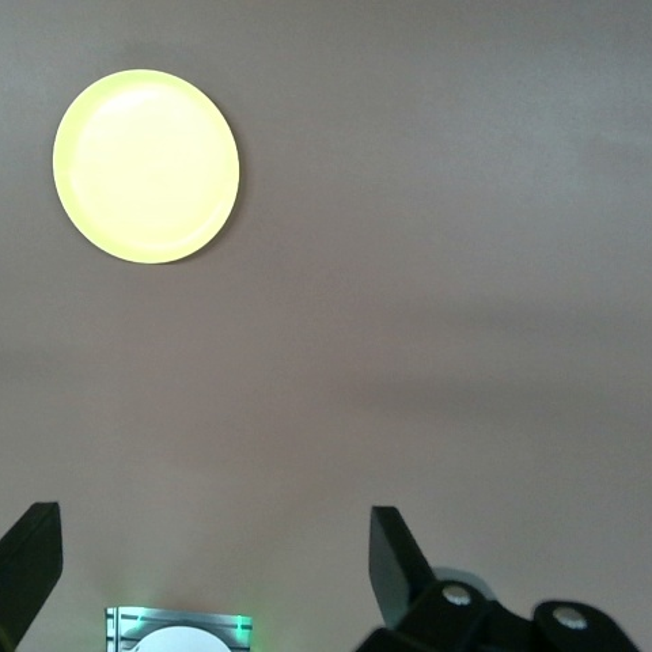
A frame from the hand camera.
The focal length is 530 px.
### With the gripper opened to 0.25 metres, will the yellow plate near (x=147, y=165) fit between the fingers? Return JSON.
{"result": true}

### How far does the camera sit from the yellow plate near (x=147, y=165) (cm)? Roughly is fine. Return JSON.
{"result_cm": 53}

